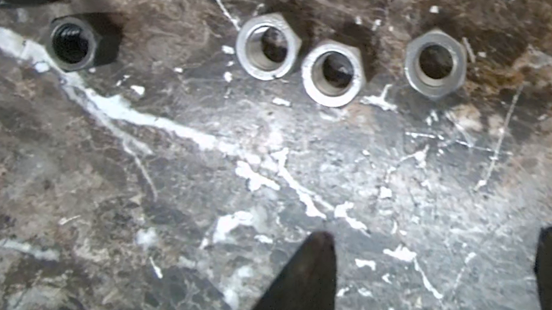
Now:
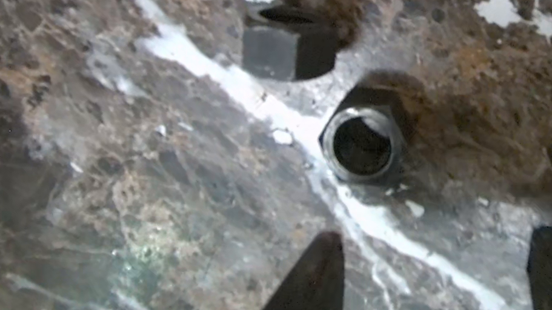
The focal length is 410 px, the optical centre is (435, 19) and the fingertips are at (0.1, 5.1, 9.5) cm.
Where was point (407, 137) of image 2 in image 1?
[116, 38]
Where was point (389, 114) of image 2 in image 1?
[82, 18]
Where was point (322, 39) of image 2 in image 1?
out of view
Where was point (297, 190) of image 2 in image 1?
[60, 102]
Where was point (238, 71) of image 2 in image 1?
[3, 30]
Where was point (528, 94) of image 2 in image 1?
out of view
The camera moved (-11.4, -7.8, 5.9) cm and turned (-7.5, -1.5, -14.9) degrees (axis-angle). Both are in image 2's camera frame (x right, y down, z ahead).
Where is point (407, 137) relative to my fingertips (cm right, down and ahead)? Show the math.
Match in image 1: (116, 38)
Lens distortion: small
With the camera's turn undone = (116, 38) rotated by (7.5, 1.5, 14.9) degrees = (141, -96)
Parallax in x = 141 - 407 = -266 px
Pixels from centre = 141 - 435 = -294 px
Depth = (focal length × move right - pixels from centre × move ahead) / parallax = (410 × (-11.4) - (-294) × 5.9) / (-266) = (-4674 - (-1734.6)) / (-266) = -2939.4 / (-266) = 11.1 cm
Right of the camera ≈ -0.8 cm
Down from the camera ≈ 3.0 cm
Offset = (right, down, depth) - fingertips = (-0.8, 3.0, 11.1) - (0.1, 5.1, 9.5) = (-0.9, -2.1, 1.6) cm
Between the fingers? no
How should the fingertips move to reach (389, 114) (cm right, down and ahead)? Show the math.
Match in image 1: (82, 18)
Lens distortion: small
With the camera's turn undone = (82, 18) rotated by (7.5, 1.5, 14.9) degrees = (111, -125)
Parallax in x = 111 - 389 = -278 px
Pixels from centre = 111 - 435 = -324 px
Depth = (focal length × move right - pixels from centre × move ahead) / parallax = (410 × (-11.4) - (-324) × 5.9) / (-278) = (-4674 - (-1911.6)) / (-278) = -2762.4 / (-278) = 9.9 cm
Right of the camera ≈ -1.1 cm
Down from the camera ≈ 2.1 cm
Offset = (right, down, depth) - fingertips = (-1.1, 2.1, 9.9) - (0.1, 5.1, 9.5) = (-1.2, -3.0, 0.4) cm
Between the fingers? no
